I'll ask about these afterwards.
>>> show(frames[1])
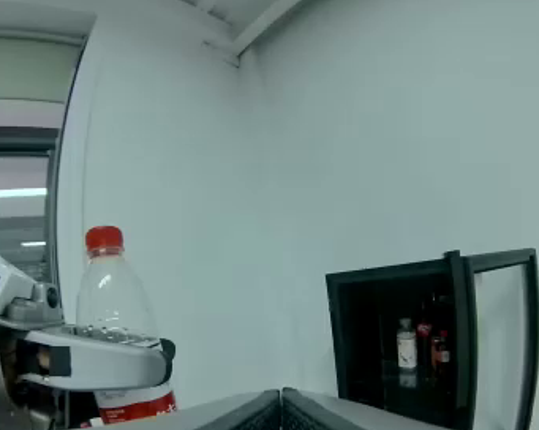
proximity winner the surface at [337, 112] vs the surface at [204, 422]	The surface at [204, 422].
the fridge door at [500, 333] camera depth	563 millimeters.
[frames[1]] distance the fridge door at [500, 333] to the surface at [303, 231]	970 millimeters.
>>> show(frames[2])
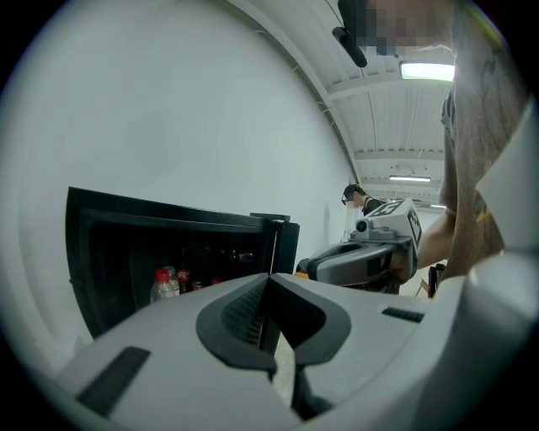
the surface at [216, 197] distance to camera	623 millimeters.
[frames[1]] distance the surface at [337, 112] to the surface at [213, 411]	1334 millimeters.
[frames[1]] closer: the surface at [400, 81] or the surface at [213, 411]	The surface at [213, 411].
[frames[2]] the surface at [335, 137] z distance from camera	2039 millimeters.
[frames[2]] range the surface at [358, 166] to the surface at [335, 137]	1723 millimeters.
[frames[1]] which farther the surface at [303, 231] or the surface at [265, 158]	The surface at [265, 158].
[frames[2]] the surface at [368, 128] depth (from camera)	1751 millimeters.
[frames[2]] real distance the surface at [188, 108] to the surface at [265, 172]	595 millimeters.
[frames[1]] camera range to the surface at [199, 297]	1004 millimeters.
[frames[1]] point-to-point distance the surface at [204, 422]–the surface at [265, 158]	1426 millimeters.
